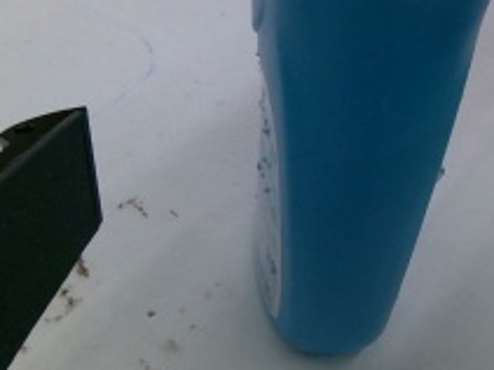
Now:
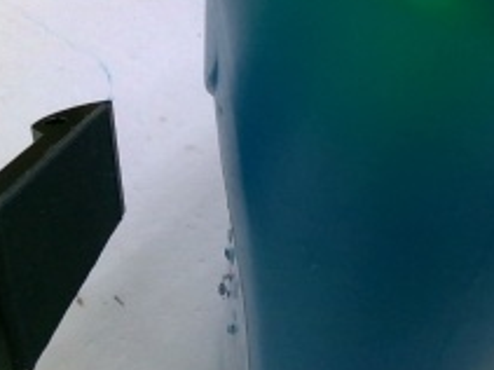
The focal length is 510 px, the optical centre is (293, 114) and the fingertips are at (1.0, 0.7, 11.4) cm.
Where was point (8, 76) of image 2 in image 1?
[68, 51]
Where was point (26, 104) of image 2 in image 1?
[85, 73]
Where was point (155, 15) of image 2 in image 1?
out of view
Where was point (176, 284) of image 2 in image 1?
[217, 201]
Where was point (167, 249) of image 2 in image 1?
[207, 177]
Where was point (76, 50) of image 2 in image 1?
[121, 28]
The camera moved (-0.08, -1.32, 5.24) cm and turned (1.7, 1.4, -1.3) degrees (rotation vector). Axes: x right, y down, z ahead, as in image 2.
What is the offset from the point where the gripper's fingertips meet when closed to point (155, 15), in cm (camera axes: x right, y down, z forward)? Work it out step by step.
Same point in image 1: out of view, so can't triangulate
Depth ~ 29.2 cm
Right of the camera = (x - centre x) * depth / focal length = (155 - 293) * 29.2 / 510 = -7.9 cm
Down from the camera = (y - centre y) * depth / focal length = (15 - 114) * 29.2 / 510 = -5.7 cm
From the fingertips = (right, down, depth) - fingertips = (-7.9, -5.7, 29.2) - (1.0, 0.7, 11.4) = (-8.9, -6.4, 17.8) cm
Between the fingers? no
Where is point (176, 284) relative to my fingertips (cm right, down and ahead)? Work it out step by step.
Same point in image 1: (217, 201)
Lens distortion: small
Without the rotation = (217, 201) rotated by (-1.7, -1.4, 1.3) degrees = (202, 215)
Shift in y = 215 - 284 = -69 px
Pixels from centre = 215 - 114 = 101 px
Depth = (focal length * move down - pixels from centre * move ahead) / shift = (510 * (-1.32) - 101 * 5.24) / (-69) = (-673.2 - 529.24) / (-69) = -1202.44 / (-69) = 17.4 cm
Right of the camera = (x - centre x) * depth / focal length = (176 - 293) * 17.4 / 510 = -4.0 cm
Down from the camera = (y - centre y) * depth / focal length = (284 - 114) * 17.4 / 510 = 5.8 cm
From the fingertips = (right, down, depth) - fingertips = (-4.0, 5.8, 17.4) - (1.0, 0.7, 11.4) = (-5.0, 5.1, 6.0) cm
Between the fingers? no
